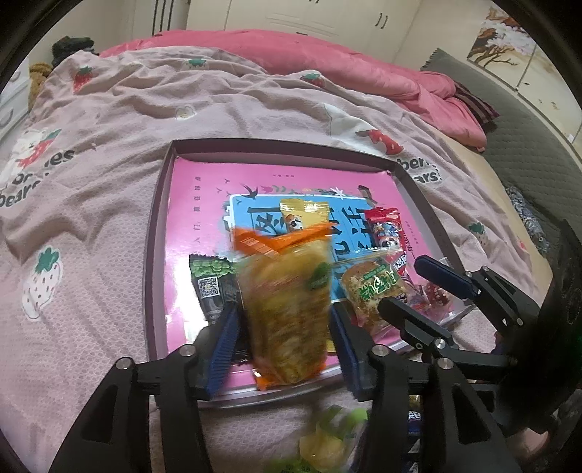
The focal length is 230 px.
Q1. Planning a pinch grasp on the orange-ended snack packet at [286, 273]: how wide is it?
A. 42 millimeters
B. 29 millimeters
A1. A

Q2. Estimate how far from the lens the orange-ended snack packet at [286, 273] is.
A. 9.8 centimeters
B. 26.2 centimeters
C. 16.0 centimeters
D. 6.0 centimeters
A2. A

